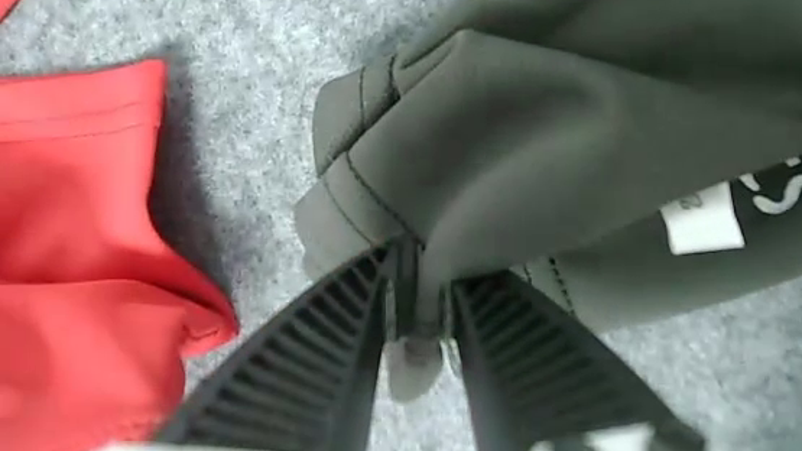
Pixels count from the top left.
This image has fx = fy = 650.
Q: Can you estimate how wide the white label @ (703,220) actually is? (in inches)
A: 0.5
